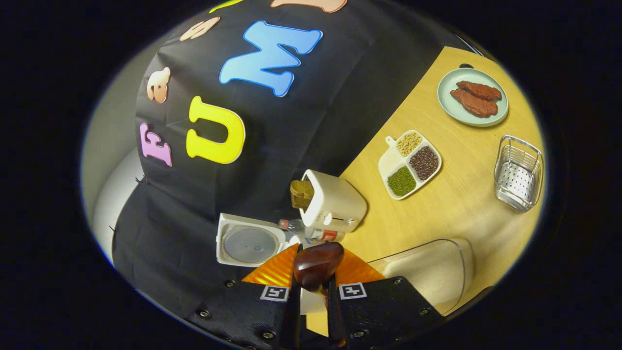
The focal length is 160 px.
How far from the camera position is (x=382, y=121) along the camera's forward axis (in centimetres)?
54.6

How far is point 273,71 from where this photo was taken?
41.3cm

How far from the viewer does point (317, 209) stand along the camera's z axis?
386mm

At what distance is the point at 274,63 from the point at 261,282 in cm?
62.0

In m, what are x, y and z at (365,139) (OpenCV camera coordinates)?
(0.216, -0.182, 0.603)

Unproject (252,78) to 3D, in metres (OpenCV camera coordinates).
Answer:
(-0.215, -0.407, 0.422)

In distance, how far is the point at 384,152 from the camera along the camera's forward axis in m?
0.44

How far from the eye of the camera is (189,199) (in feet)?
2.52

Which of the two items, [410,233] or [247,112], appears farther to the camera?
[247,112]

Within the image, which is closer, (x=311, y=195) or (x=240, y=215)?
(x=311, y=195)

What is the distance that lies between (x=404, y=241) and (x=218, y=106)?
77.7 centimetres

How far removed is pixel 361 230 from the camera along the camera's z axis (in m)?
0.44

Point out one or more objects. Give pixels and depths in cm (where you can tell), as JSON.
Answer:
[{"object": "dark spoon bowl", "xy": [318, 265], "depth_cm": 7.7}, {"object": "small bottle", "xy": [311, 232], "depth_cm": 44.6}, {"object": "white toaster", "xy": [335, 204], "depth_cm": 39.0}, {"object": "metal chopstick holder", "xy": [518, 172]}, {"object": "wooden table", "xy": [457, 209]}]

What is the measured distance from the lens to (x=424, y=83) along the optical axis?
0.29 m

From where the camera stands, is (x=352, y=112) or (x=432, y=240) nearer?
(x=432, y=240)

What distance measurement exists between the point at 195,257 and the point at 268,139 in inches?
50.18

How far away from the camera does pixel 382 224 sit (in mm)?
367
